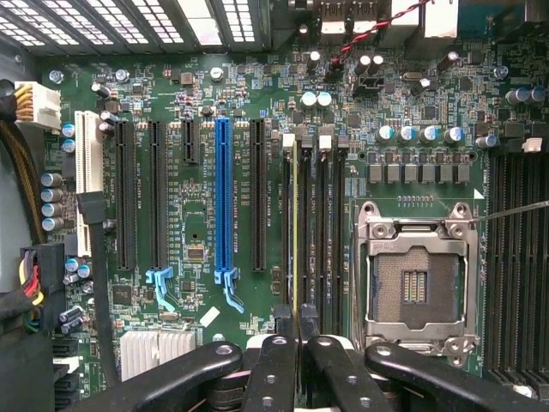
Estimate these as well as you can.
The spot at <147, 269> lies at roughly 8.4 inches from the camera.
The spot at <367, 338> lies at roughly 8.2 inches from the camera.
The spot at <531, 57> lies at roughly 8.0 inches from the camera.
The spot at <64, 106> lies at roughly 8.3 inches from the camera.
